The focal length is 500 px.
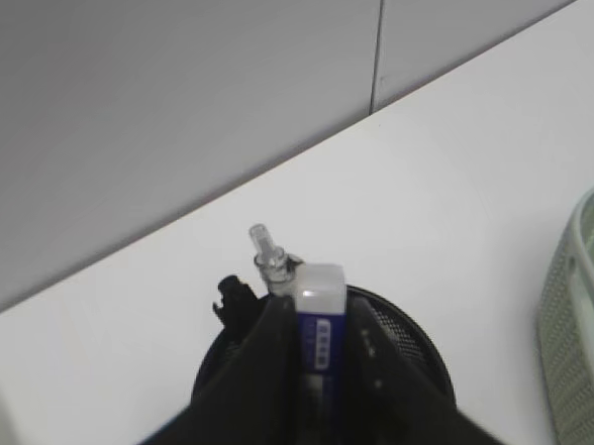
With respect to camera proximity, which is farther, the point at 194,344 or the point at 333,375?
the point at 194,344

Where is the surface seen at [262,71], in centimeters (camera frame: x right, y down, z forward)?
(-2.0, -8.8, 28.4)

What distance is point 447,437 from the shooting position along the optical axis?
0.067 metres

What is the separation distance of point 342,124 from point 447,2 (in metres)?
0.111

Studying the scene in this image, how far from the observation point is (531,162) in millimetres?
339

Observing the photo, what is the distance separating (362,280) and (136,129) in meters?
0.151

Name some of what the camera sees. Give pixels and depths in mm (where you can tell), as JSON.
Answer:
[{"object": "eraser", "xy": [321, 299]}, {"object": "pen holder", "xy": [419, 339], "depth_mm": 177}]

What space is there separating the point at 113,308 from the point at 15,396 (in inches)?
2.48

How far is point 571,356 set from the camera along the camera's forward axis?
0.205 metres

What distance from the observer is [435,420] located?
0.071 metres

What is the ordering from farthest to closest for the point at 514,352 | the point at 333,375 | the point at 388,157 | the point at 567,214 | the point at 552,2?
1. the point at 552,2
2. the point at 388,157
3. the point at 567,214
4. the point at 514,352
5. the point at 333,375

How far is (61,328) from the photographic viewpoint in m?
0.289

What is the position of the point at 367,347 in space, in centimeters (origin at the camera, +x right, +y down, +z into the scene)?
(1.3, 2.3, 9.3)

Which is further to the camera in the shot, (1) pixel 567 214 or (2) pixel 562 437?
(1) pixel 567 214

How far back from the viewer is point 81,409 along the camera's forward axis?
0.862ft

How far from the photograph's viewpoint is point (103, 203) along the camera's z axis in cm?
28.0

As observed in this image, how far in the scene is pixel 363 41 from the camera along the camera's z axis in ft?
1.048

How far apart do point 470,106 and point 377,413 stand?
344 mm
